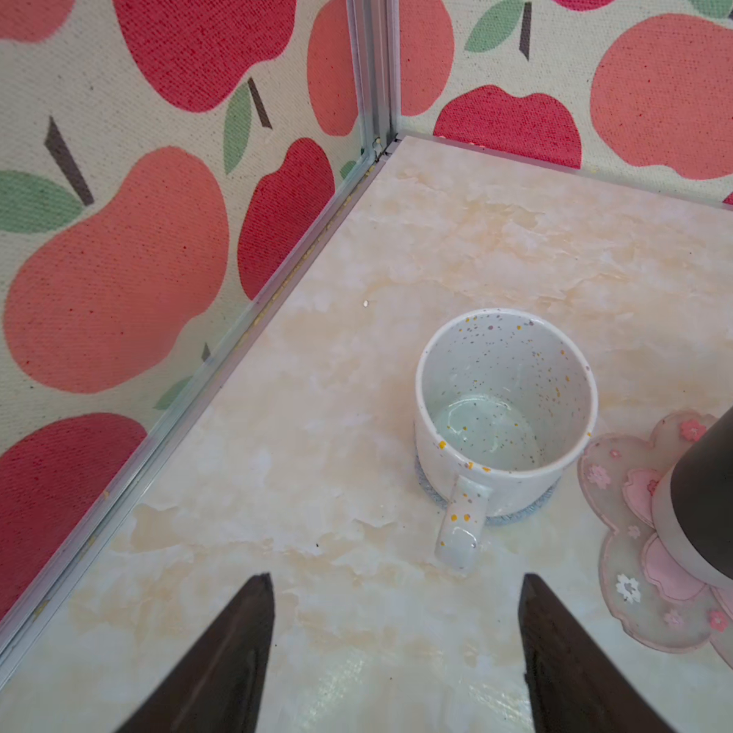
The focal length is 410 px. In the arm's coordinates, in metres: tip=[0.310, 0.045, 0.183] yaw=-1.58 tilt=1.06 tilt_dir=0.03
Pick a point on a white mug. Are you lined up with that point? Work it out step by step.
White mug: pixel (508, 401)
Where the gripper would land if lowered straight down: (410, 632)
Gap right in the picture ≈ 0.074 m
Gap up in the picture ≈ 0.129 m
Picture right, in the arm's axes = (cos(yaw), sin(yaw)) = (cos(-1.58), sin(-1.58)) = (-0.009, -1.000)
Picture up, in the arm's axes = (-sin(yaw), cos(yaw)) = (1.000, -0.009)
Move = gap right * picture right + gap up * picture up = 0.074 * (-0.009, -1.000) + 0.129 * (1.000, -0.009) = (0.128, -0.075) m
Target = tip + move = (0.310, 0.045) + (0.128, -0.075) = (0.438, -0.030) m
Distance to move = sqrt(0.128^2 + (-0.075)^2) = 0.148 m
Lined up (within 0.02 m)? 0.148 >= 0.02, so no
